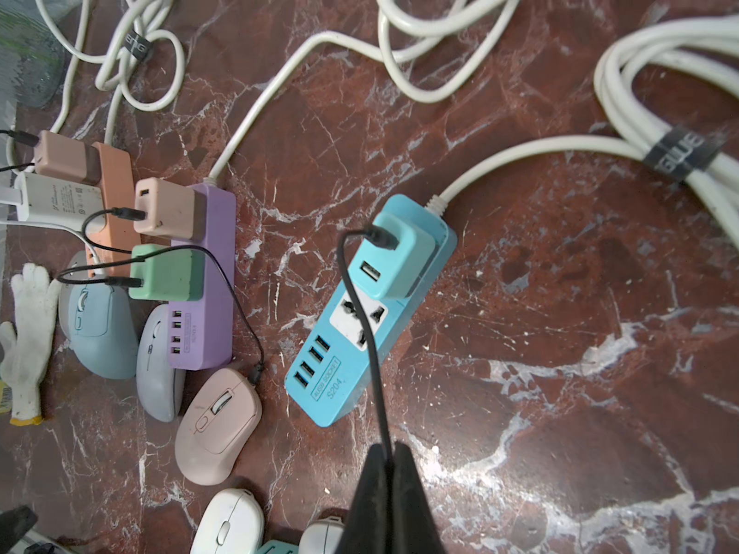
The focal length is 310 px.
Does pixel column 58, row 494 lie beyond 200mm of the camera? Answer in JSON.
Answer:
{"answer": true}
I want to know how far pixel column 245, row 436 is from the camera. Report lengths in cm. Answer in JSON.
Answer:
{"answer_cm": 27.4}
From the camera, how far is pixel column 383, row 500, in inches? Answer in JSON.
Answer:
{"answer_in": 2.8}
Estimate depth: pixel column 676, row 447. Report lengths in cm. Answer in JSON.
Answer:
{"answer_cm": 16.0}
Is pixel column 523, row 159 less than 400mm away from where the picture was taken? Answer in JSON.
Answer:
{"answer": true}
